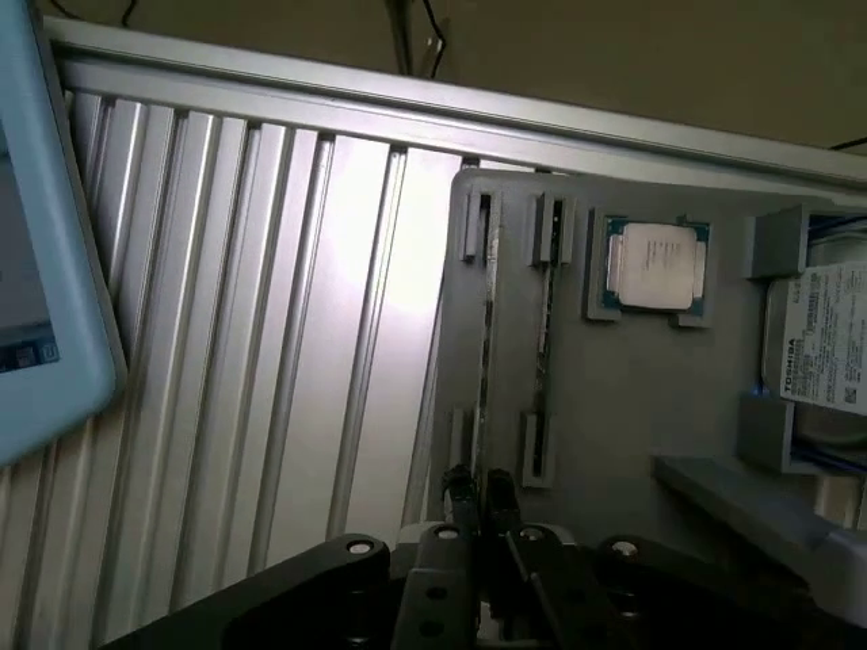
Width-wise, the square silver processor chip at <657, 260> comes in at 1.9 inches.
